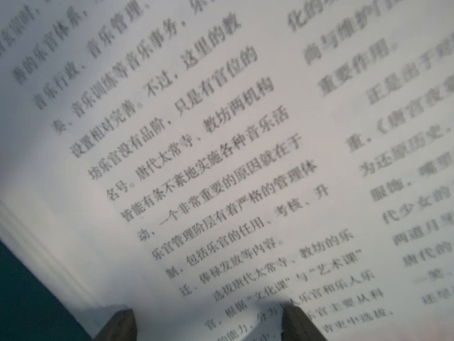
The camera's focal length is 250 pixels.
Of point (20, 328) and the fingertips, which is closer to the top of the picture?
The fingertips.
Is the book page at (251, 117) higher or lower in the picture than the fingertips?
Higher.
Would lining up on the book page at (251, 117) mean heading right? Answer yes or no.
Yes.
